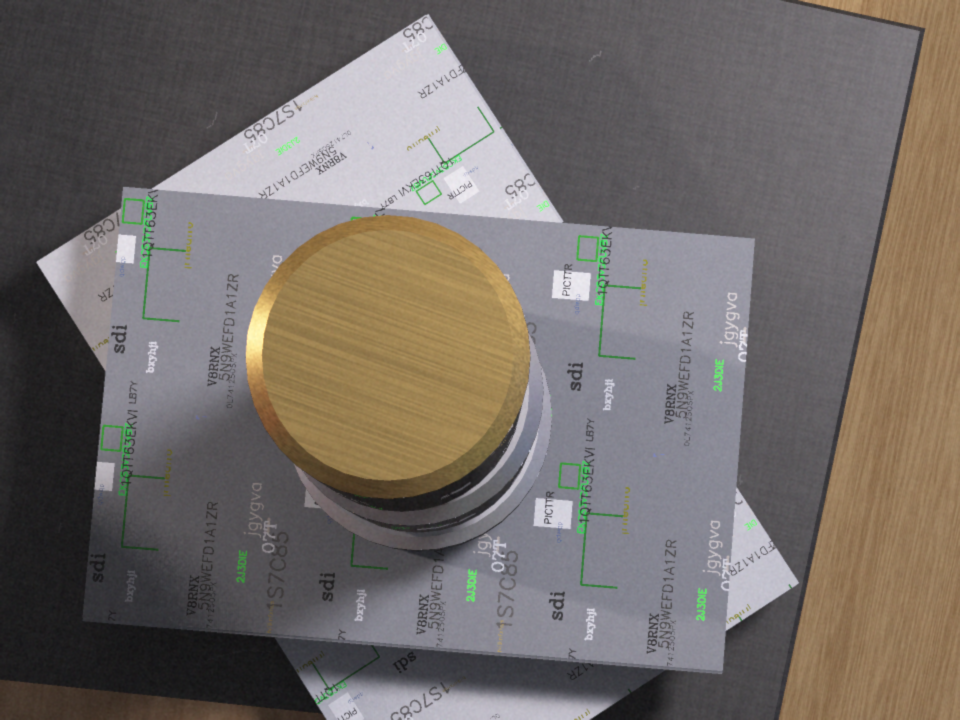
At full length, the book located at <517, 588> measures close to 211 mm.
From the image, the width of the book located at <517, 588> is estimated at 144 mm.
To grasp the can located at <390, 361>, the gripper must open about 66 mm.
The distance from the camera to the can located at <390, 361> is 616 mm.
